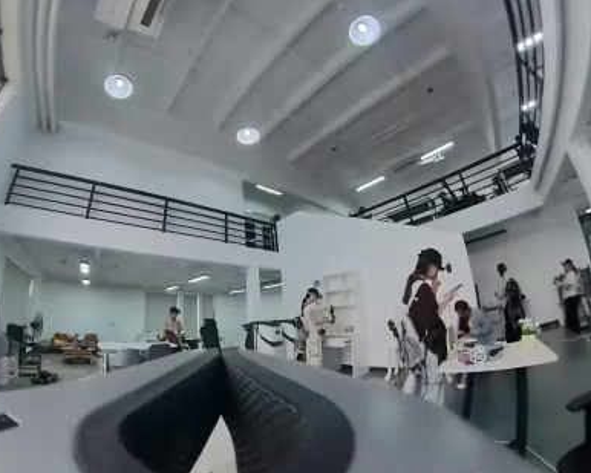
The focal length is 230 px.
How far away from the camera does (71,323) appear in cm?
421.8

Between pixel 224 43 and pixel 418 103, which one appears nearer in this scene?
pixel 224 43

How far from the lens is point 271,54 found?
3975 millimetres

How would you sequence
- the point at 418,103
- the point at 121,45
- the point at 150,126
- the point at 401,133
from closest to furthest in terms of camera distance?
the point at 121,45
the point at 150,126
the point at 418,103
the point at 401,133

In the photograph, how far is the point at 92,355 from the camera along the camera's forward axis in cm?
415.4

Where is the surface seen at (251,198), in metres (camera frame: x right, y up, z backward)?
(-1.422, 1.292, -7.605)

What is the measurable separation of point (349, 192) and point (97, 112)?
8835 millimetres

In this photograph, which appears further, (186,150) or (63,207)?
(186,150)

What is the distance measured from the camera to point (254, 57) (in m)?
4.067

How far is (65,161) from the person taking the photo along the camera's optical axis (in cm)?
283.7

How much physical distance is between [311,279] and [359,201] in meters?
5.298

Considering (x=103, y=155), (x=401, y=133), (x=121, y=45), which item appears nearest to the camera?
(x=121, y=45)

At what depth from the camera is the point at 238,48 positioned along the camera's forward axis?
3.791 metres

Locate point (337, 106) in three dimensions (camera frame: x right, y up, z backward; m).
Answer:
(1.187, 3.245, -5.589)

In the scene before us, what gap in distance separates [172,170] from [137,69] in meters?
2.353

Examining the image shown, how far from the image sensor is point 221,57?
3.871 metres

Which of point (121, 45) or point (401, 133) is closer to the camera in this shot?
point (121, 45)

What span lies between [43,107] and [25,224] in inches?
88.19

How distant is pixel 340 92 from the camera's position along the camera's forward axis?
5213 millimetres

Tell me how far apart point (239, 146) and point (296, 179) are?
2.220 metres

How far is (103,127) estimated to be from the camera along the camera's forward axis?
3502 millimetres

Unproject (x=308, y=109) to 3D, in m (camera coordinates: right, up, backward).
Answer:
(0.451, 3.204, -5.602)

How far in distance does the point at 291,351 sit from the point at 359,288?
1.798 meters
